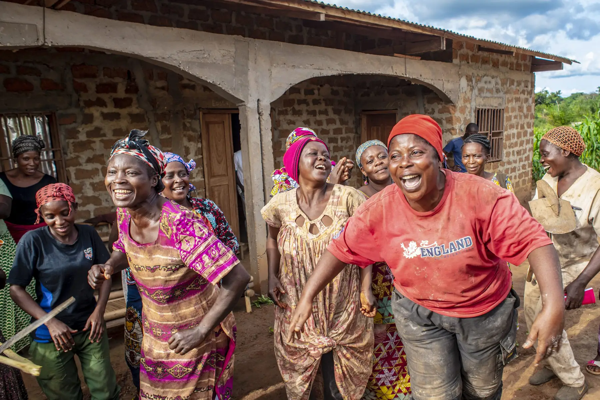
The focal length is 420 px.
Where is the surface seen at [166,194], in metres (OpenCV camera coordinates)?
(-0.98, -0.04, 3.11)

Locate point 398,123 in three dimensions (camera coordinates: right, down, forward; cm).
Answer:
(43, -33, 186)

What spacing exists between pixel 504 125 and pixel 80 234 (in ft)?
27.7

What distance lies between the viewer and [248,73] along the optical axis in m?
4.74

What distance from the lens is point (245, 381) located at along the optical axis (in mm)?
3547

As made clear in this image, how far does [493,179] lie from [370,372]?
1973 mm

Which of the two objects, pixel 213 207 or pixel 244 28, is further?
pixel 244 28

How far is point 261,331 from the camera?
14.7 feet

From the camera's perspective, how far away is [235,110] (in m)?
6.86

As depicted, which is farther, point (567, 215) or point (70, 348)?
point (567, 215)

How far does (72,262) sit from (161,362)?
37.8 inches

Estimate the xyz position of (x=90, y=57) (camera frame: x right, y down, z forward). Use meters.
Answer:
(-2.63, -1.79, 5.32)

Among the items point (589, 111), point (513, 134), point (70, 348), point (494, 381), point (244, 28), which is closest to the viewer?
point (494, 381)

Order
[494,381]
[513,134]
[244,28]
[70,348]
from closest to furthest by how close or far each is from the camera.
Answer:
[494,381] → [70,348] → [244,28] → [513,134]

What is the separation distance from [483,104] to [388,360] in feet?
21.8

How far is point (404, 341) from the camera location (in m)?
2.03

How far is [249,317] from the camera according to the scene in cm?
482

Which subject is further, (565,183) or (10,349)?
(565,183)

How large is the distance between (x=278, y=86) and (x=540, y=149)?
291 centimetres

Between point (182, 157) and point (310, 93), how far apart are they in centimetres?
281

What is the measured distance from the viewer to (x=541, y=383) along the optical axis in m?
3.32

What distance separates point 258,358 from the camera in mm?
3922

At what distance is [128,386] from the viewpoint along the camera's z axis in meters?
3.56
